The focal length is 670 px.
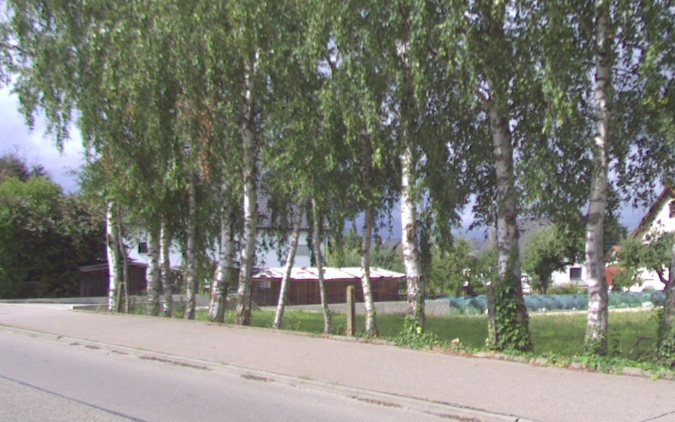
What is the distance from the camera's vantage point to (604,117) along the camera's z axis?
9740 millimetres

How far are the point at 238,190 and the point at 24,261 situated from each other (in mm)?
17557

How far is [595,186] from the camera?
27.0 ft

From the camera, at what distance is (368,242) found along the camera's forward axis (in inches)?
450

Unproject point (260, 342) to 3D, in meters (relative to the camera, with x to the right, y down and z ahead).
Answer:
(-1.23, 2.12, 11.29)

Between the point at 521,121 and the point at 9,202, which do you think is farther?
the point at 9,202

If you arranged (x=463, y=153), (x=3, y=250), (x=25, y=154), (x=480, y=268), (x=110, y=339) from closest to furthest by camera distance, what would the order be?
(x=463, y=153) → (x=110, y=339) → (x=3, y=250) → (x=25, y=154) → (x=480, y=268)

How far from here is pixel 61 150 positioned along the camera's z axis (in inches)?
697

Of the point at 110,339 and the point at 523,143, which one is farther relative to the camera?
the point at 110,339

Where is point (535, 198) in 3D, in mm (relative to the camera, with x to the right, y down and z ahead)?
(2417, -155, 7994)

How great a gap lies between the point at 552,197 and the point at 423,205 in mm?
2081

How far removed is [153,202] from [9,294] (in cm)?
1311

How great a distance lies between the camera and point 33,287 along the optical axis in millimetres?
26561

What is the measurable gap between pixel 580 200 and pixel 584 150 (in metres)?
0.61

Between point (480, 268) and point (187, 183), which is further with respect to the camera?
point (480, 268)

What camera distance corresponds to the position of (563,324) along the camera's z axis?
88.9ft

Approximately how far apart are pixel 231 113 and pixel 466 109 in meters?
5.32

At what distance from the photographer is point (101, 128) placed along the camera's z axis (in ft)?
44.7

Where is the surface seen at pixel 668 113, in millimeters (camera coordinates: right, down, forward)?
(4090, -1176, 7932)

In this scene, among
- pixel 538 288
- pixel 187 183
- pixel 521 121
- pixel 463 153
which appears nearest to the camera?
pixel 521 121

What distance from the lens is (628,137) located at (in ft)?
25.5

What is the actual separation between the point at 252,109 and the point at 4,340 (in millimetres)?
6336

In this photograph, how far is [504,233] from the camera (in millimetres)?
10539
